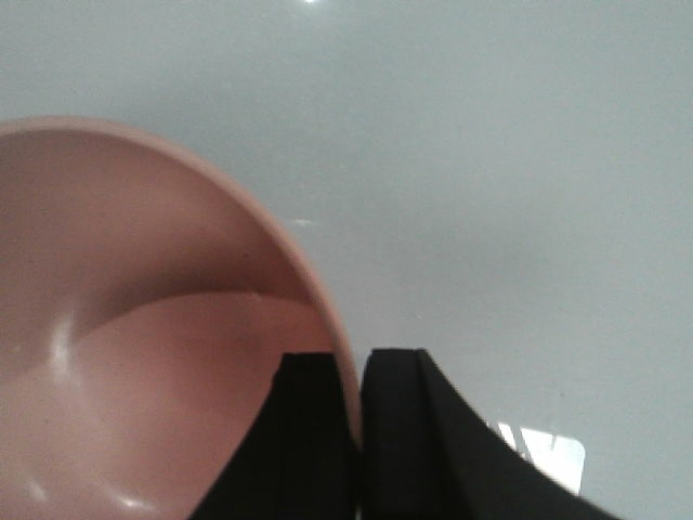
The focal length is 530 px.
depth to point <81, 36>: 10 in
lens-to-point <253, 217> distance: 7 in
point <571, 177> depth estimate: 8 in
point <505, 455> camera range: 3 in
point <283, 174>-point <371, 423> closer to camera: point <371, 423>
